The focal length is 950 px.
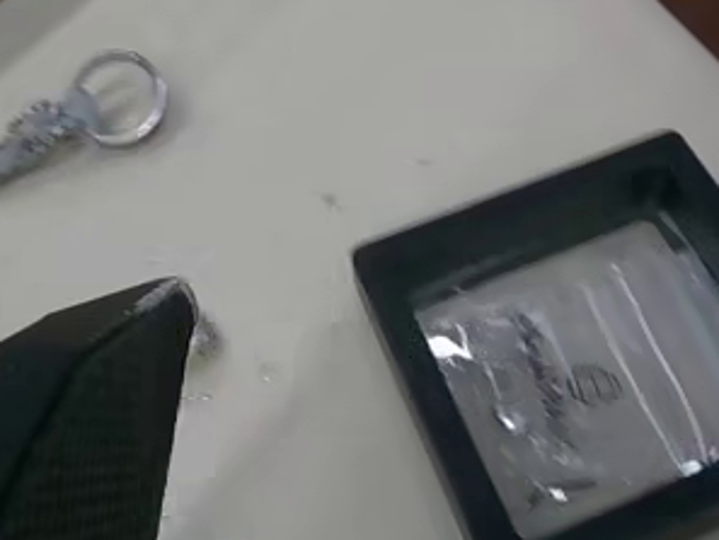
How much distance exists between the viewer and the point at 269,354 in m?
0.191

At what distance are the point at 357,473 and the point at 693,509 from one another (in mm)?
61

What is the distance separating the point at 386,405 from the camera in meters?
0.182

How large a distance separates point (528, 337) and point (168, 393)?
0.092 metres

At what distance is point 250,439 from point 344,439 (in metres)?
0.018

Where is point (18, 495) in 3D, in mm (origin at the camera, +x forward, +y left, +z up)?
(66, 23, -15)

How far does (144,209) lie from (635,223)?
0.351 feet

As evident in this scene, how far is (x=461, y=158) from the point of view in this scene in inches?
8.35

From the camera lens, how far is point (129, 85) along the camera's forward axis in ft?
0.778

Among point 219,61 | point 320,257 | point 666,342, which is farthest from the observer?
point 219,61

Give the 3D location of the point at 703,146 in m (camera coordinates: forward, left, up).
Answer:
(0.205, -0.077, 0.027)

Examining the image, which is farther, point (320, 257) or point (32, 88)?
point (32, 88)

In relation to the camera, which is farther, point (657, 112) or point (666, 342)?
point (657, 112)

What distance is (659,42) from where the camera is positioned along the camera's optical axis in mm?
224

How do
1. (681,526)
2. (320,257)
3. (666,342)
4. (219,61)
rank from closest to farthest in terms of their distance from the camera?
(681,526) < (666,342) < (320,257) < (219,61)

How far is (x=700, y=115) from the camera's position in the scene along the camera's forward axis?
21.0 cm

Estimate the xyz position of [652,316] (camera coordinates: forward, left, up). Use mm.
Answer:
(174, -55, -9)

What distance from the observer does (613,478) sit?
161 millimetres

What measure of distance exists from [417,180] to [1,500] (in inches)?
6.07

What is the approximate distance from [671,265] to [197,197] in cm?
10.4

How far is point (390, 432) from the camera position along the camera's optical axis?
0.587 ft

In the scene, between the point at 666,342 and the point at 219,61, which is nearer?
the point at 666,342

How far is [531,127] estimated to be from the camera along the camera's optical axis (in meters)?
0.215
